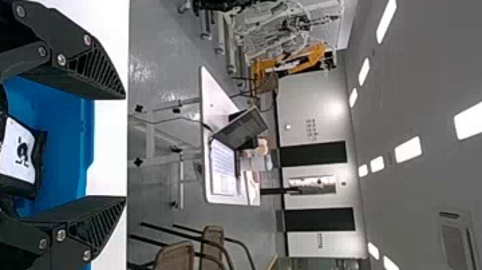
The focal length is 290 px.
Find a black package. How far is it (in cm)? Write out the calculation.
Location: (11, 143)
Endpoints: (2, 193), (16, 121)
Span in pixels = sqrt((16 - 2)^2 + (193 - 121)^2) = 73 px
Actual span: about 7.5 cm
Distance from the camera = focal length * actual span / span in pixels = 290 * 7.5 / 73 = 29.8 cm
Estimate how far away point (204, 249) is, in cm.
173.7
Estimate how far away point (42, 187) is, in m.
0.358
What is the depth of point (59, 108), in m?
0.375
